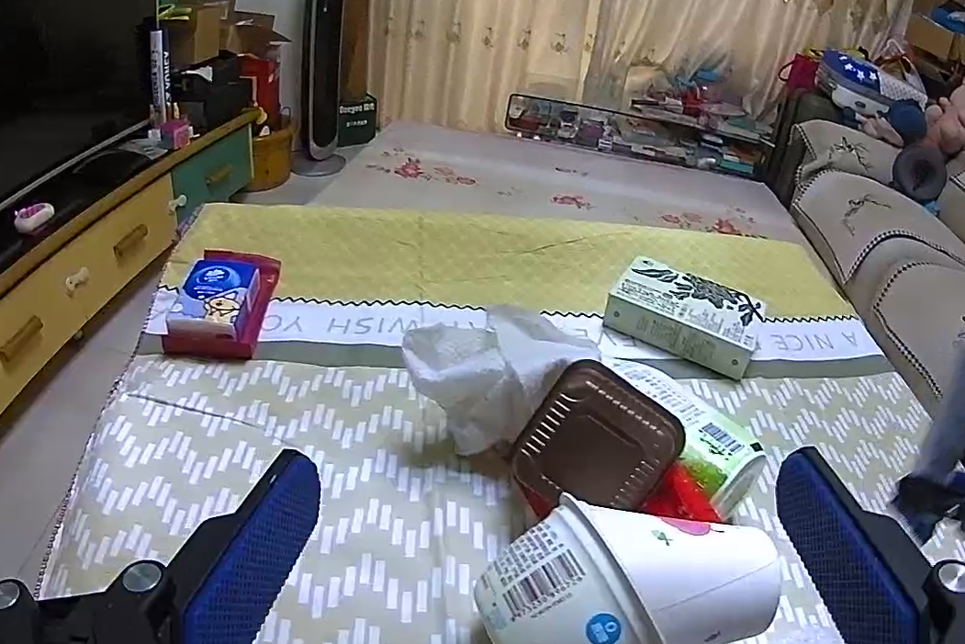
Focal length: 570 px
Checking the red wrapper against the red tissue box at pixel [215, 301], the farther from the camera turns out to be the red tissue box.
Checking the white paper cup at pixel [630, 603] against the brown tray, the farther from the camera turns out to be the brown tray.
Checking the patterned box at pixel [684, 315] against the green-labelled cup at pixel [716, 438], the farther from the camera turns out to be the patterned box.
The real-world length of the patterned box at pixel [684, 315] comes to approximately 0.121 meters.
